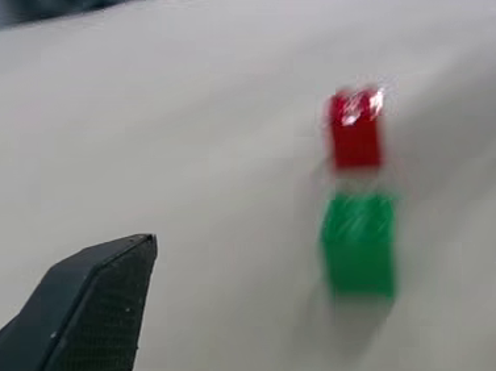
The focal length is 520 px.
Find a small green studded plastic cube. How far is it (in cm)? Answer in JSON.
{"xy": [355, 237], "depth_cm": 24.1}
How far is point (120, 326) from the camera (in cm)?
8.1
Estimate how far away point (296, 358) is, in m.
0.234
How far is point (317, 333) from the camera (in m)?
0.242
